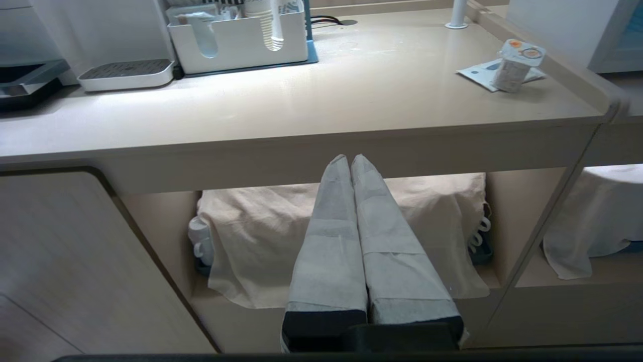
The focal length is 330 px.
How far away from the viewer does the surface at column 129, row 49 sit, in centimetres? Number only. 72.9
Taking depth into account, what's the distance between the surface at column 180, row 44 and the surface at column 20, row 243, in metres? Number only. 0.519
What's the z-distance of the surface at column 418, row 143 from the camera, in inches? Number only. 20.4
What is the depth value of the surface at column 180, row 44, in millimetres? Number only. 683
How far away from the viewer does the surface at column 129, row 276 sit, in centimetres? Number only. 74.2
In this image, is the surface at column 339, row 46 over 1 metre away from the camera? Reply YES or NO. NO
